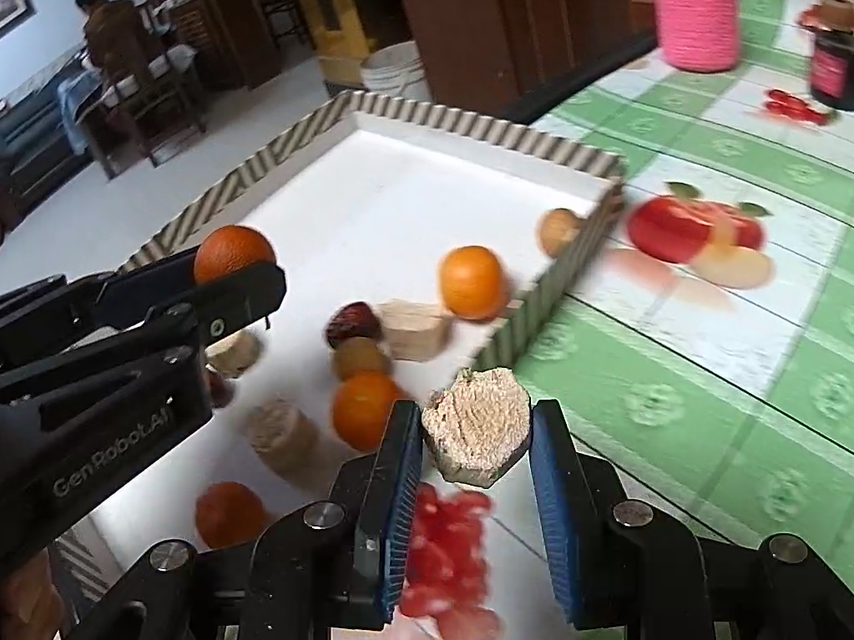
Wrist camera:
To drag a selection box from the center of the orange at (472, 286) to the center of the rough beige chunk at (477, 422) in top-origin pixel coordinates, would the y displacement be negative or positive?
(1) positive
(2) negative
(1)
Cropping slivers off the image's upper edge, which object is lost sooner, the orange at (472, 286) or the rough beige chunk?
(1) the orange
(2) the rough beige chunk
(1)
Pulled directly away from the camera, would the orange at (472, 286) lead the way ahead of the rough beige chunk?
(1) yes
(2) no
(1)
If a second camera were placed far out along the first camera's view direction, facing back at it, which object would it see as more distant, the orange at (472, 286) or the rough beige chunk?
(1) the rough beige chunk
(2) the orange
(1)
